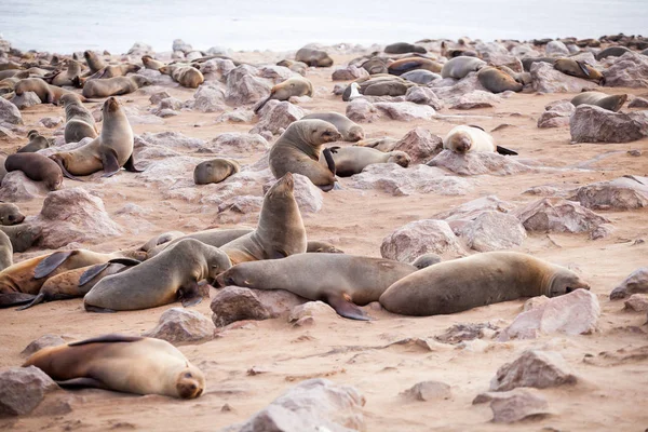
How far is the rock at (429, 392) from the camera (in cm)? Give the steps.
Endpoints: (402, 393), (451, 388)
Actual size ≈ 18.0 cm
Apparent size = √((451 − 402)² + (393 − 388)²) = 49 px
Focal length ≈ 1610 px
Distance = focal length × actual size ÷ apparent size = 1610 × 18.0 ÷ 49 = 591.4 cm
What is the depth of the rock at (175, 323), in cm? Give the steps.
Endpoints: (143, 334), (215, 327)
Actual size ≈ 38.8 cm
Apparent size = √((215 − 143)² + (334 − 327)²) = 72 px
Distance = focal length × actual size ÷ apparent size = 1610 × 38.8 ÷ 72 = 867.6 cm
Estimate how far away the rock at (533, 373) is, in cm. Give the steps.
Endpoints: (490, 382), (577, 376)
Actual size ≈ 30.9 cm
Apparent size = √((577 − 490)² + (382 − 376)²) = 87 px
Distance = focal length × actual size ÷ apparent size = 1610 × 30.9 ÷ 87 = 571.8 cm
